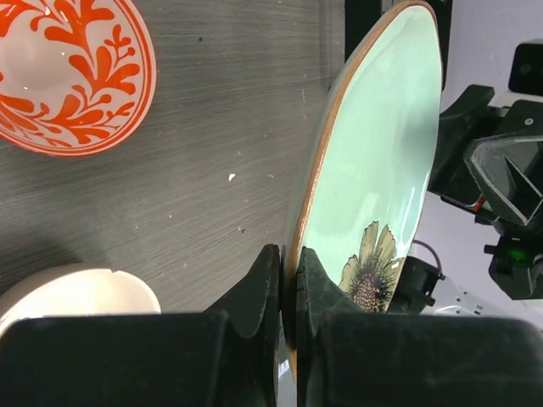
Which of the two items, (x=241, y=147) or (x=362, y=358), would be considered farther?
(x=241, y=147)

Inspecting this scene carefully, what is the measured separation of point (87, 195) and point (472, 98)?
320mm

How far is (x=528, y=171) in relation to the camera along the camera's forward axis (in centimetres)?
24.5

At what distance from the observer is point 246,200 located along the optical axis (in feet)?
1.402

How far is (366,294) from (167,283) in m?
0.212

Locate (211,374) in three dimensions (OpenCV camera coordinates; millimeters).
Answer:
(-5, 15, 32)

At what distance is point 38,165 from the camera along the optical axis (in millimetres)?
266

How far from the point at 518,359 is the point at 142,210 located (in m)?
0.331

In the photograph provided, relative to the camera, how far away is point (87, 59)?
259mm

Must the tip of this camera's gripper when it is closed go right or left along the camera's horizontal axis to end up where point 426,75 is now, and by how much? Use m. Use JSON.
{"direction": "right", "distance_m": 0.083}

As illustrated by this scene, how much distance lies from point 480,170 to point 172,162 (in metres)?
0.255

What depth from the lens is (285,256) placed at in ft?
0.377

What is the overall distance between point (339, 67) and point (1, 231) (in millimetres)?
439

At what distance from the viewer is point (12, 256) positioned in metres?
0.264

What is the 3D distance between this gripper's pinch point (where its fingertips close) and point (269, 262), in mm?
33

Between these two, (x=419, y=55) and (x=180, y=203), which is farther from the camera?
(x=180, y=203)

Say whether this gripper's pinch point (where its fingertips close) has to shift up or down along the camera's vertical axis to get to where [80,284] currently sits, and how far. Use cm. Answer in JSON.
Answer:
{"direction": "down", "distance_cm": 3.4}

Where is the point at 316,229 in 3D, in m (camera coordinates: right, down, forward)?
(0.021, 0.012, 0.170)

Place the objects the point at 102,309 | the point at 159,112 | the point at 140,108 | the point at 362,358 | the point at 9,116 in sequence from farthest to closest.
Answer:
the point at 159,112 → the point at 102,309 → the point at 140,108 → the point at 9,116 → the point at 362,358

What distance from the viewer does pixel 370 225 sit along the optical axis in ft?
0.729

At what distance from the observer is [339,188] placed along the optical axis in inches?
7.11

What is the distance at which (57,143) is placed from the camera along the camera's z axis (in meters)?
0.228

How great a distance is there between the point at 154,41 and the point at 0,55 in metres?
0.116

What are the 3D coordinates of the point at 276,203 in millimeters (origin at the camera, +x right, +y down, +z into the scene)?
(7, 0, 468)

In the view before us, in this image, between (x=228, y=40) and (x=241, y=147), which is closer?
(x=228, y=40)

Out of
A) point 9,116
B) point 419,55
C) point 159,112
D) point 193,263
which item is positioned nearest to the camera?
point 419,55

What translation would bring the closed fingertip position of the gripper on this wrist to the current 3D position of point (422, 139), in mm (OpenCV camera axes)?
(95, -62, 90)
